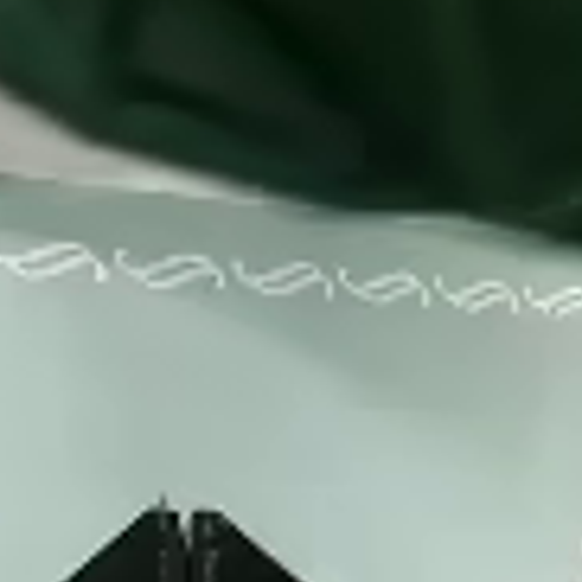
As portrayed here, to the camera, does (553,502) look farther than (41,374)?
Yes

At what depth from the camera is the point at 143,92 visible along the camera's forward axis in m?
0.376

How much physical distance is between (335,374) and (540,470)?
8.1 cm

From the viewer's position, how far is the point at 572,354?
1.521ft

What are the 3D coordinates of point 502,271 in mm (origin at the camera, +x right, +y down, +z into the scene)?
(61, -5, 449)

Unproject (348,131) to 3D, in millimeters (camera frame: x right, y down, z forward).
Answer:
(15, -42, 410)

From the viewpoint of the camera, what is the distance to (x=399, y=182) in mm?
424

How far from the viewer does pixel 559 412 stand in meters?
0.458

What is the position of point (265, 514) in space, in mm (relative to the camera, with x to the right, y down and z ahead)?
(-6, 56, 386)

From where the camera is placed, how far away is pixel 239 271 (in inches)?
15.33

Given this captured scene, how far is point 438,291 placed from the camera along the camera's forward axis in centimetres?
43.2

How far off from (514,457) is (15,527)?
0.162 metres

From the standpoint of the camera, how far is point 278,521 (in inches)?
15.26

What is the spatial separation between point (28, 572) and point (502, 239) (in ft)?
0.588

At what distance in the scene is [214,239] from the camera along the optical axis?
0.386m

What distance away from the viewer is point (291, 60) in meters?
0.394

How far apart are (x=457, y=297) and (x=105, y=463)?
0.126 m

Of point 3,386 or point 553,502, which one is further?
point 553,502

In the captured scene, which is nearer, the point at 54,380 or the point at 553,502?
the point at 54,380

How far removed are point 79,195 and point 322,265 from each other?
0.247 ft
